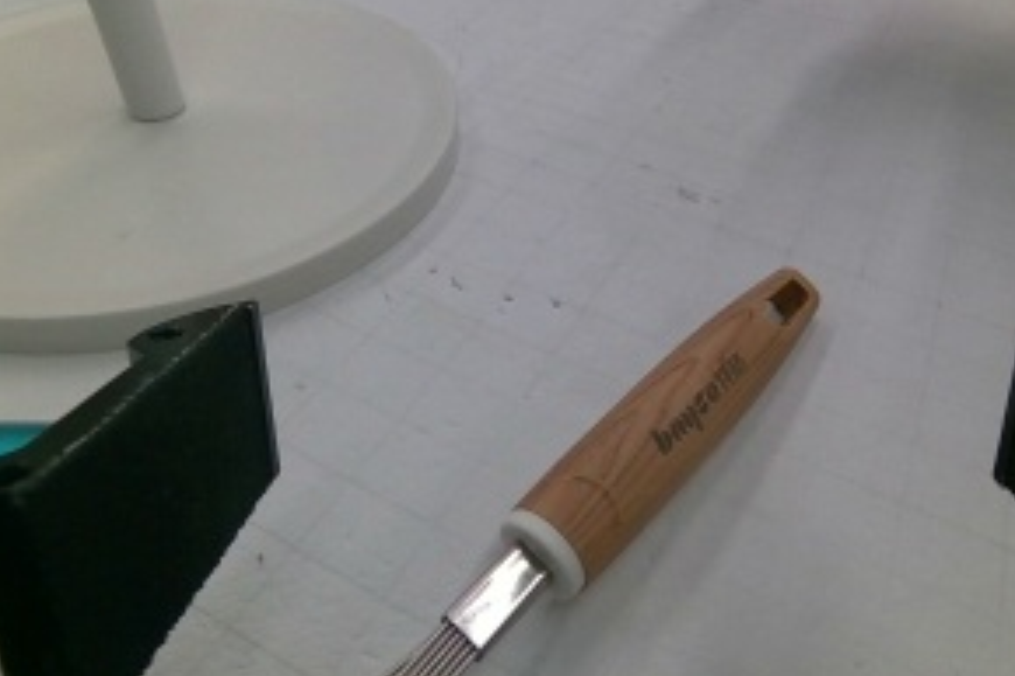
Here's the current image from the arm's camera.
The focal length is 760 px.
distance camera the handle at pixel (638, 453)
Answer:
0.164 m.
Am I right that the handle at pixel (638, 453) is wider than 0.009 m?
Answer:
Yep.
